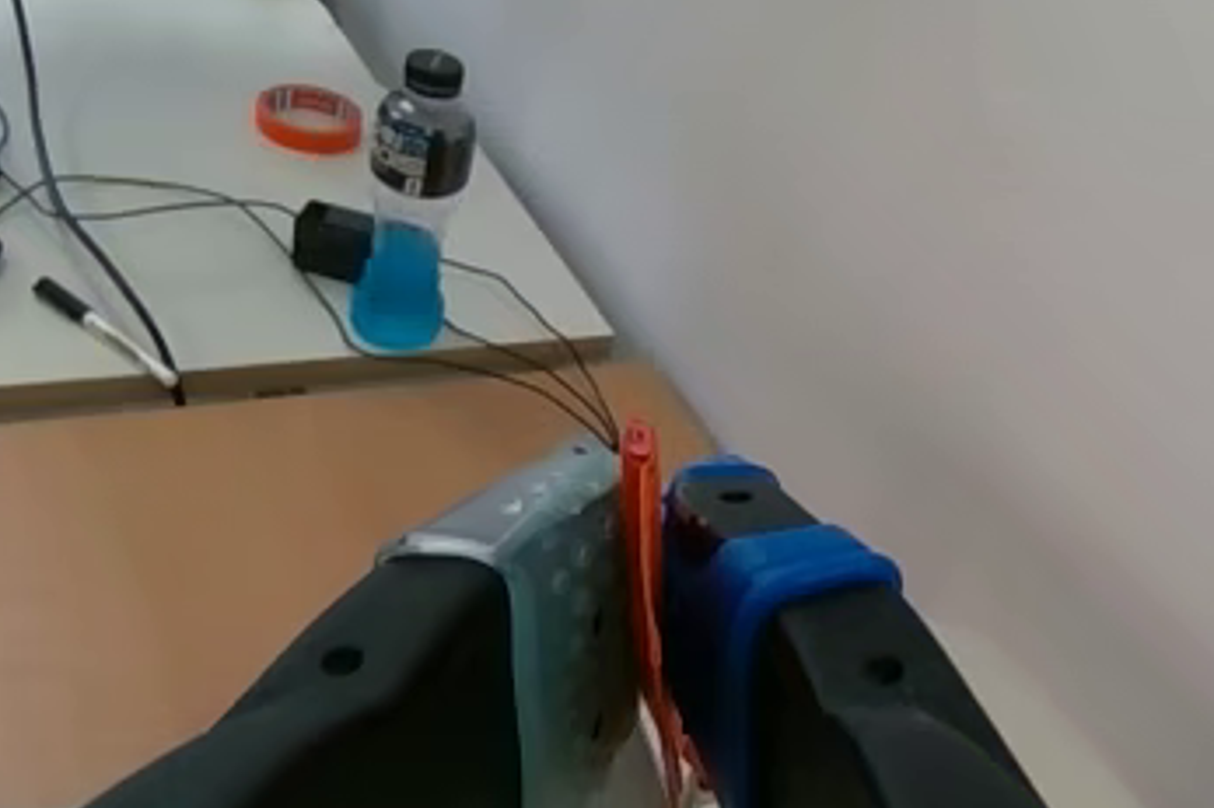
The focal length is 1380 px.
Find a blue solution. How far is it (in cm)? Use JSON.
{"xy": [397, 309], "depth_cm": 103.7}
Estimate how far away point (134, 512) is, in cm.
85.6
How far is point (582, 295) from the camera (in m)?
1.168
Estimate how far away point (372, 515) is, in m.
0.919
